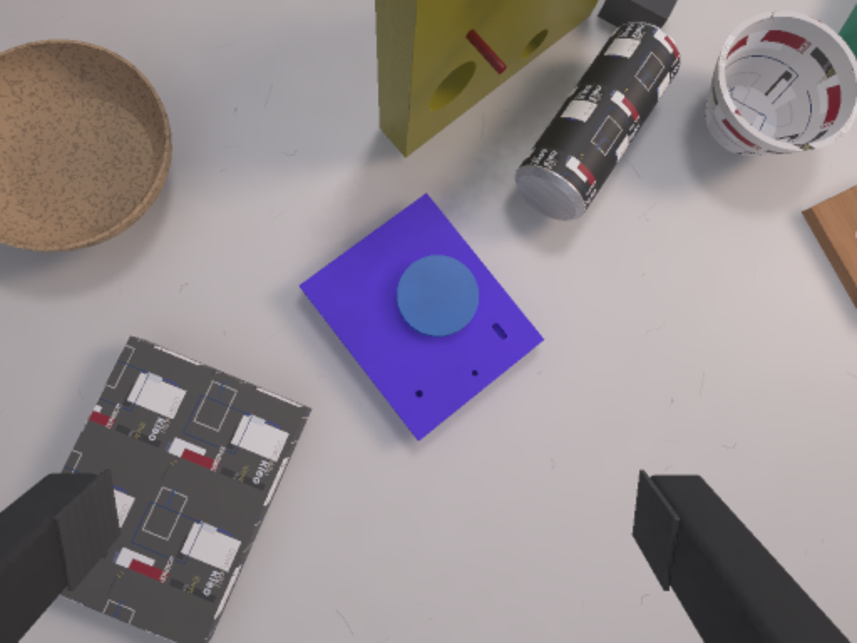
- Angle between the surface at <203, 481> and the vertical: 90 deg
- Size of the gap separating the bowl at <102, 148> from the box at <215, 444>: 0.059 meters
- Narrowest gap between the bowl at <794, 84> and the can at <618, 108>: 0.022 meters
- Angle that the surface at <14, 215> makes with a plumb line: 48 deg
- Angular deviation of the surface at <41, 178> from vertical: 90 deg
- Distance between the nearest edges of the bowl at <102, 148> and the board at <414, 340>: 0.102 meters
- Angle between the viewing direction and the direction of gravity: 9 deg
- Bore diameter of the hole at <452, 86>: 0.039 meters
